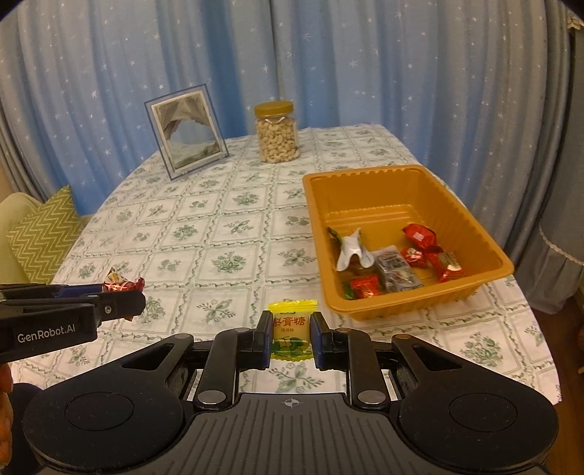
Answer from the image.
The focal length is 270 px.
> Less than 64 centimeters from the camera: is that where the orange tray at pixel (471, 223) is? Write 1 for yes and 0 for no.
1
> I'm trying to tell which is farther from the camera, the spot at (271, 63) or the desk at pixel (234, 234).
spot at (271, 63)
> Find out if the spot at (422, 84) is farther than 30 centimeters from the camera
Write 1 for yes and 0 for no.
1
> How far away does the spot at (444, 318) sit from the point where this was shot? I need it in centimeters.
26.6
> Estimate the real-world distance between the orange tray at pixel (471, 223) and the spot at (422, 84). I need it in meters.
0.779
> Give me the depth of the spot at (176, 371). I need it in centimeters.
6.9
